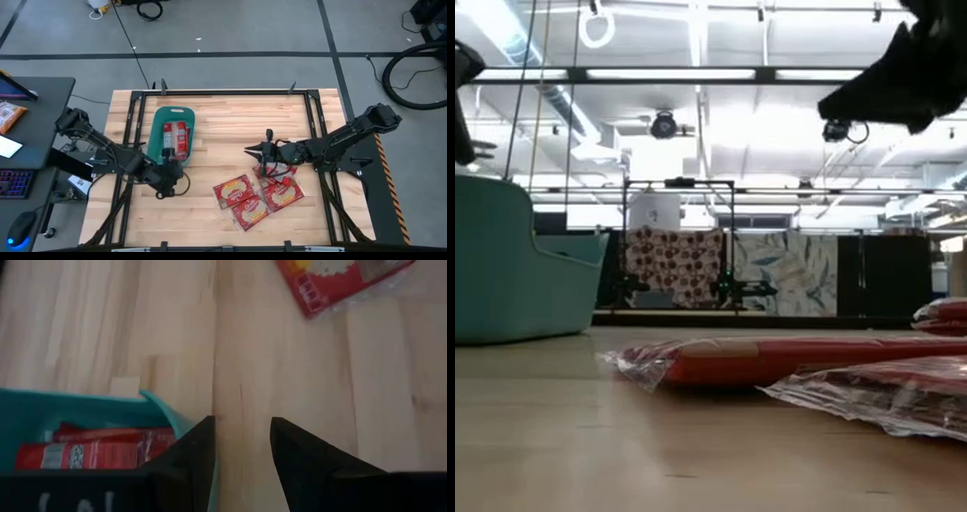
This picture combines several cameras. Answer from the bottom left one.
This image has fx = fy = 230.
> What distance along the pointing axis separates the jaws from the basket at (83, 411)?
That'd be 12.0 centimeters.
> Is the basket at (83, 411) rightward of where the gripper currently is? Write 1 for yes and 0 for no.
0
